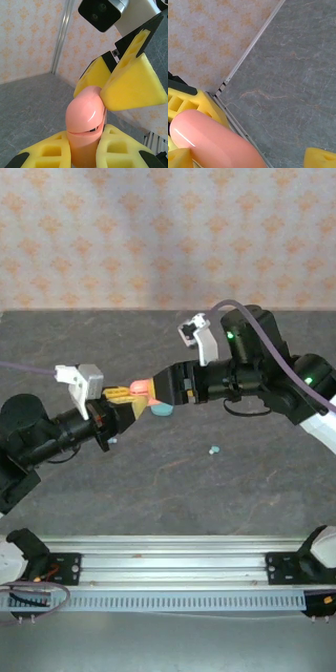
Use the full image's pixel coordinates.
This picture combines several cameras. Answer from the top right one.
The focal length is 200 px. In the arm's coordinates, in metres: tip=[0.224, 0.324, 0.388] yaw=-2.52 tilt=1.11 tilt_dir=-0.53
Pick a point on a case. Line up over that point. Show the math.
Case: at (219, 152)
Where the gripper would land: (249, 156)
Error right in the picture ≈ -0.006 m
Error up in the picture ≈ 0.000 m
Picture right, in the arm's axes = (cos(yaw), sin(yaw)) = (cos(-2.52), sin(-2.52)) = (-0.813, -0.582)
Picture up, in the arm's axes = (-sin(yaw), cos(yaw)) = (0.582, -0.813)
Move = error right × picture right + error up × picture up = -0.006 × (-0.813, -0.582) + 0.000 × (0.582, -0.813) = (0.005, 0.003) m
Goal = tip + move = (0.224, 0.324) + (0.005, 0.003) = (0.229, 0.327) m
Length of the move = √(0.005² + 0.003²) = 0.006 m
Lined up before the move (within 0.02 m)? 0.006 < 0.02, so yes
